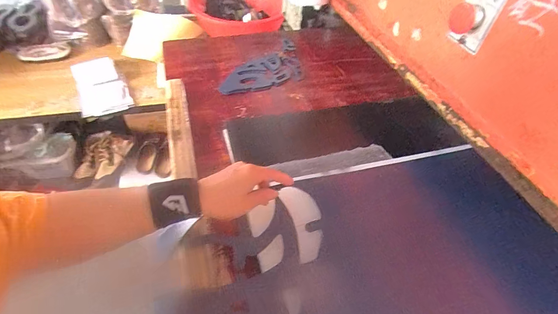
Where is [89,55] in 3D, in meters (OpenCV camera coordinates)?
(-0.734, -0.395, 1.167)

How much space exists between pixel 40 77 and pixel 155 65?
395 millimetres

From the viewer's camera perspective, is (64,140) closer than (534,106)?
No

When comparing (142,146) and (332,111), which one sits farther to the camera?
(142,146)

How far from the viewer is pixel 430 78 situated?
49.7 centimetres

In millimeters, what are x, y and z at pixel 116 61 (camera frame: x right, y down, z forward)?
(-595, -352, 1104)

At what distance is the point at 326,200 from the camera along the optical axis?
1.486 feet

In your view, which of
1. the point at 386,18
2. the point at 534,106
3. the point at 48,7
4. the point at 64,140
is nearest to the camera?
the point at 534,106

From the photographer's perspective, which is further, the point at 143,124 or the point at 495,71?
the point at 143,124

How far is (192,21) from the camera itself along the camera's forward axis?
3.779ft

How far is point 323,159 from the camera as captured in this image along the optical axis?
20.75 inches

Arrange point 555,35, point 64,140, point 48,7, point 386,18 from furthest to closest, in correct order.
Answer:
point 64,140 → point 48,7 → point 386,18 → point 555,35

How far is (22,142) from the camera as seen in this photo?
40.99 inches

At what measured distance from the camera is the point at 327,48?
0.844 meters

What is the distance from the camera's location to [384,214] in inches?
18.72

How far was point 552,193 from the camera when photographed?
1.147 feet

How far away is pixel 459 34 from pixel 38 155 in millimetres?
1414

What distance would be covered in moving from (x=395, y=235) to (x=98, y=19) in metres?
1.218

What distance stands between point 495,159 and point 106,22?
126.1cm

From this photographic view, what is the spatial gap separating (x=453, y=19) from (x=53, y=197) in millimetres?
546

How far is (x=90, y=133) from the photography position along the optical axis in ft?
4.204

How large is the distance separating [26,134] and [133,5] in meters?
0.589

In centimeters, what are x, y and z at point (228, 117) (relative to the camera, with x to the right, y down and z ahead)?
(-10.2, -8.0, 61.1)
